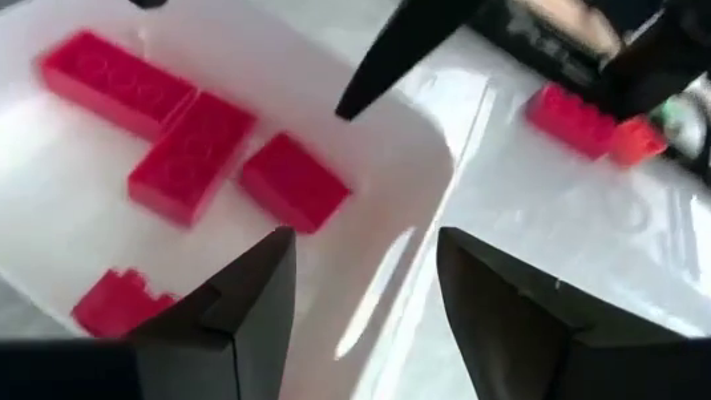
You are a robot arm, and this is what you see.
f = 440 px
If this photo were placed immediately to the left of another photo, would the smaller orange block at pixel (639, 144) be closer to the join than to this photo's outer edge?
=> Yes.
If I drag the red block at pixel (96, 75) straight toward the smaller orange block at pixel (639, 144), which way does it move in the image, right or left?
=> Right.
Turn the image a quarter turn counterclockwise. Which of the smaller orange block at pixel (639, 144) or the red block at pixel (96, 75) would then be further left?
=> The red block.
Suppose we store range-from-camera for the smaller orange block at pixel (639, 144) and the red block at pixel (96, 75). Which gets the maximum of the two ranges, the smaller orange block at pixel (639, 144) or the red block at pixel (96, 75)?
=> The smaller orange block.
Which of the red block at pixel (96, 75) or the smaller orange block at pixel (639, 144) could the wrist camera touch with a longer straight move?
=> The smaller orange block.
